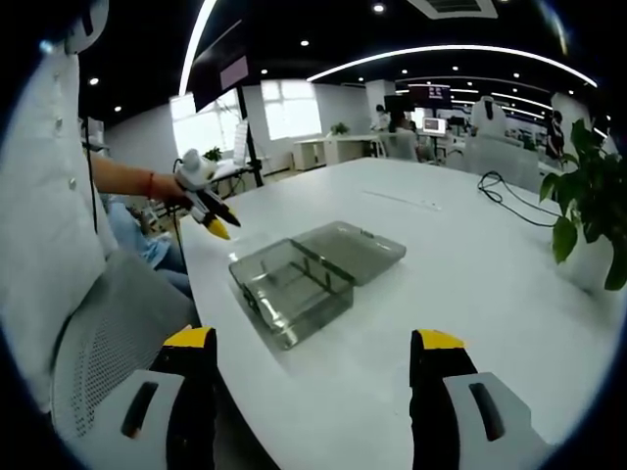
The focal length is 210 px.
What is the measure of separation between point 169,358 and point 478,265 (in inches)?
15.88

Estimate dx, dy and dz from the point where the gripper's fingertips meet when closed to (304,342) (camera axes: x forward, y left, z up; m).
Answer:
(0.097, 0.016, -0.059)

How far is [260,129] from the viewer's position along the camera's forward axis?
4.56m

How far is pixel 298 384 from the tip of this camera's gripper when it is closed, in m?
0.10

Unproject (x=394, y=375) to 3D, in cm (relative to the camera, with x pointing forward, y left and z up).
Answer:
(16.5, -8.1, -13.8)

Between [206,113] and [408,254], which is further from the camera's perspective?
[206,113]

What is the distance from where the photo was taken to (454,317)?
0.20 m

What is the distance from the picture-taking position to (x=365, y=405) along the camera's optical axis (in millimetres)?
143

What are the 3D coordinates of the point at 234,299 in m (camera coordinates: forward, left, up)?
(0.302, 0.126, -0.094)

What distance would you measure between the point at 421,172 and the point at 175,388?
102.4cm

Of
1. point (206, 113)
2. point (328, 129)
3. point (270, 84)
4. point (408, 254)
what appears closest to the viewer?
point (408, 254)

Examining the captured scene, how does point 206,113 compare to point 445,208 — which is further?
point 206,113

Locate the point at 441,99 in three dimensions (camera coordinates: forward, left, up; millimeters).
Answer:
(1792, -1600, 1765)

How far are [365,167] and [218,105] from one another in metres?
4.71

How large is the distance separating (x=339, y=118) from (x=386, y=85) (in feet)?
5.96

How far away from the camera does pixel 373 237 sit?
0.35m

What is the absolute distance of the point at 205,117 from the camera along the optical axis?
12.312 feet

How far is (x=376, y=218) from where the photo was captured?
1.561 feet

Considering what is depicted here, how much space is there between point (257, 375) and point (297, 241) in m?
0.23

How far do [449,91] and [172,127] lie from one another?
528.7 cm

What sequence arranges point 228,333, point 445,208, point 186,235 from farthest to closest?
1. point 186,235
2. point 445,208
3. point 228,333

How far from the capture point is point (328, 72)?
4.15 metres

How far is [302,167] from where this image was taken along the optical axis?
15.967 feet

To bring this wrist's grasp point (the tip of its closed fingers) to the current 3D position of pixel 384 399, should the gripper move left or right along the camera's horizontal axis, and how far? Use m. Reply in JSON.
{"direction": "right", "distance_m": 0.063}

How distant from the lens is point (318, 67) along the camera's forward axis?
3.99m

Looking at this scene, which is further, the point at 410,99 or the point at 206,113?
the point at 206,113

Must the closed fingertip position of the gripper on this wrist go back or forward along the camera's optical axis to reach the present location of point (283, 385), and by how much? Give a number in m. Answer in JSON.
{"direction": "forward", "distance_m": 0.049}
